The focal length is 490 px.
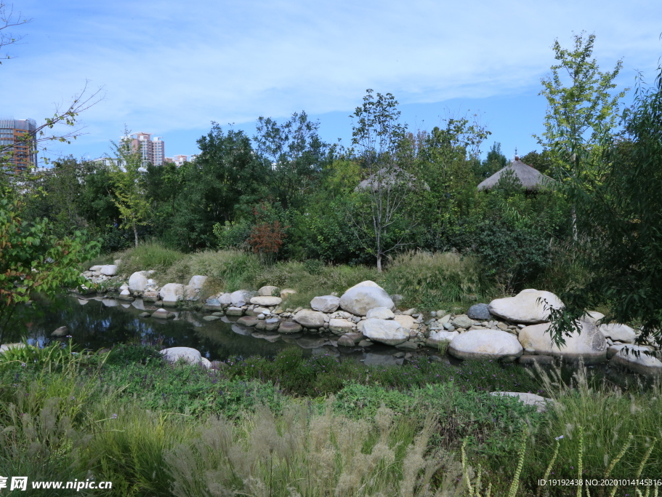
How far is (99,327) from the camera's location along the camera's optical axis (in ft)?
35.5

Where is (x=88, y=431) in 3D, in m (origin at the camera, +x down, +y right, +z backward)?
(1.21, -1.61, -3.23)

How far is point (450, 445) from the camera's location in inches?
132

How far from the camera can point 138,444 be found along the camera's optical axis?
9.65 feet

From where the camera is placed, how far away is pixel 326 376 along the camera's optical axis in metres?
5.66

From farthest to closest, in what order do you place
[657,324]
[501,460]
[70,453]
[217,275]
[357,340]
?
[217,275], [357,340], [657,324], [501,460], [70,453]

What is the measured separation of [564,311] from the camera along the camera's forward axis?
4842mm

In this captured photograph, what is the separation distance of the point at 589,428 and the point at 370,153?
9799 millimetres

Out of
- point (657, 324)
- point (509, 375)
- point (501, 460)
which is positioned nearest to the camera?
point (501, 460)

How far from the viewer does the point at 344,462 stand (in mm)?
2432

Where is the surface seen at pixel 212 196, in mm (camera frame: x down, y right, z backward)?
(-1761, -3984, -16387)

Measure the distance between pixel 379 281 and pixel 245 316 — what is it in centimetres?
328

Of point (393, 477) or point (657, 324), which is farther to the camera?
point (657, 324)

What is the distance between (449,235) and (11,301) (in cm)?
960

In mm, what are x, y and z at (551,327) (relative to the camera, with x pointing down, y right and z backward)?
(828, 2310, -5100)

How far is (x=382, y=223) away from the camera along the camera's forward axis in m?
12.5

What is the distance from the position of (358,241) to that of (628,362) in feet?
20.9

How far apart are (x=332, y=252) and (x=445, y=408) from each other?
9174mm

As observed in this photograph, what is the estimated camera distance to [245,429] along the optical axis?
3029 millimetres

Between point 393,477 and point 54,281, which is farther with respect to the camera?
point 54,281

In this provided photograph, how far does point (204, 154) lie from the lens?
56.3 ft

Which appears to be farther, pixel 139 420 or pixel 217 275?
pixel 217 275

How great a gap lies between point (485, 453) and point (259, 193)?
1372 cm
